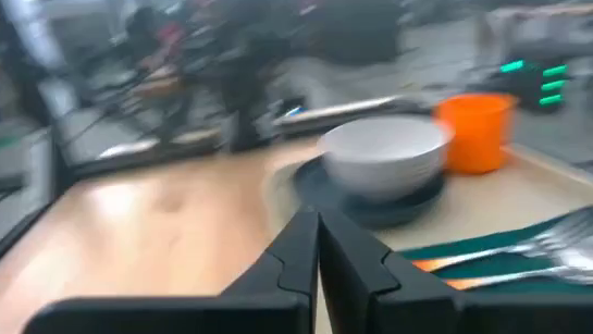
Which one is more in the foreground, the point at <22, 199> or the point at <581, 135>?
the point at <22, 199>
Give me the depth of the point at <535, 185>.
43.8 cm
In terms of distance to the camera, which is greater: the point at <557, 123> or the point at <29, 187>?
the point at <557, 123>
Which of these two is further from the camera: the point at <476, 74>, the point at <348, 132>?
the point at <476, 74>
